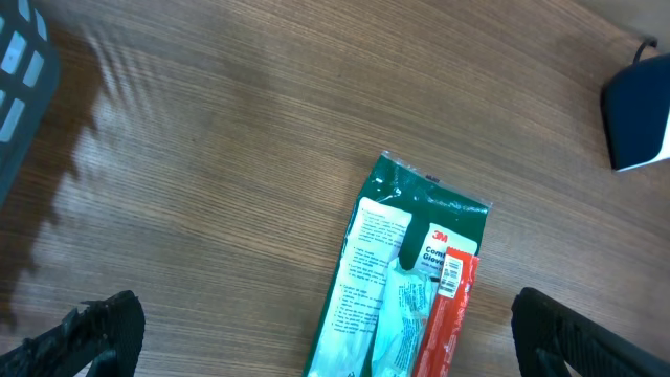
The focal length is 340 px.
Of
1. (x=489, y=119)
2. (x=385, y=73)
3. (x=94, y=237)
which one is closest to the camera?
(x=94, y=237)

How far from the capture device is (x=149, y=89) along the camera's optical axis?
27.0 centimetres

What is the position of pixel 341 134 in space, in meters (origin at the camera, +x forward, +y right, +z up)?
(0.312, 0.005, 0.050)

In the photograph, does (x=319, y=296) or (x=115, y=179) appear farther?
(x=319, y=296)

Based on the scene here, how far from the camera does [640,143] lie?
367mm

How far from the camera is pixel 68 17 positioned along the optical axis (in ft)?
0.84

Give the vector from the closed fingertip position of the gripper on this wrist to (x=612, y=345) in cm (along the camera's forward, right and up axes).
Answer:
(-3.1, 5.4, 0.4)

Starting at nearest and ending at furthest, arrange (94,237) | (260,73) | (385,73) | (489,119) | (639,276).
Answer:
(94,237), (260,73), (385,73), (489,119), (639,276)

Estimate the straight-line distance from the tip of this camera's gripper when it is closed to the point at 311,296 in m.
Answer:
0.21

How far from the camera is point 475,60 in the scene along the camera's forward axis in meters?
0.36

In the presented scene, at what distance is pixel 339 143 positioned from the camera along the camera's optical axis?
311mm

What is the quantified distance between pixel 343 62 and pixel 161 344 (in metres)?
0.28

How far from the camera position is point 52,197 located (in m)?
0.25

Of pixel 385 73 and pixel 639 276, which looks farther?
pixel 639 276

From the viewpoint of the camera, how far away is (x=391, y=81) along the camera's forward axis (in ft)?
1.08

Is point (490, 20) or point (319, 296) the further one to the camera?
point (490, 20)

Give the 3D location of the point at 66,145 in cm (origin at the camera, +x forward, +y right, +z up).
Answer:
(25.2, -20.3, 3.3)

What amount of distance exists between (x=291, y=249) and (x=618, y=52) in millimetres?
465

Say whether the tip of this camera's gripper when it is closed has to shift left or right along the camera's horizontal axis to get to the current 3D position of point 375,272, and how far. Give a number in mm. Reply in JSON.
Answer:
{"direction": "right", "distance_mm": 35}

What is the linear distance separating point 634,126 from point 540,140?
102 millimetres

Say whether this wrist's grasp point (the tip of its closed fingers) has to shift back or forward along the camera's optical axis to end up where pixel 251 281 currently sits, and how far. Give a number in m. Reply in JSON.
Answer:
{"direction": "forward", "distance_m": 0.187}

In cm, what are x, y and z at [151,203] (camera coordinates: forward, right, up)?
(26.6, -14.6, -1.1)

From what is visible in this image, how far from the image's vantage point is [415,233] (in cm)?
31.3

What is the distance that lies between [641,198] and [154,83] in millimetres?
550

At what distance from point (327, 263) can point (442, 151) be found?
15.9 centimetres

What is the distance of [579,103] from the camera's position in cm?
39.6

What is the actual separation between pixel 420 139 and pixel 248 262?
7.75 inches
